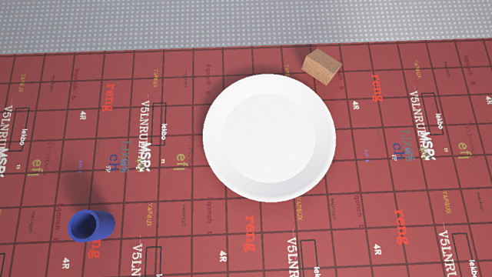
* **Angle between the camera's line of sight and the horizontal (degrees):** 75
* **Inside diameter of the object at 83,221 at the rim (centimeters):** 3.3
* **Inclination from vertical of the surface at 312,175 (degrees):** 65
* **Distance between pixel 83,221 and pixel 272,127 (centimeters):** 30.7
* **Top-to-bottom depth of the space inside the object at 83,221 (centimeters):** 4.6
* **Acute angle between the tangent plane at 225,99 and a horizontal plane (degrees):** 25
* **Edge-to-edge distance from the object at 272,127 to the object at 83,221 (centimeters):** 16.0
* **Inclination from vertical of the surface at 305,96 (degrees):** 65
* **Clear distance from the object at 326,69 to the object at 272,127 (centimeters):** 2.9
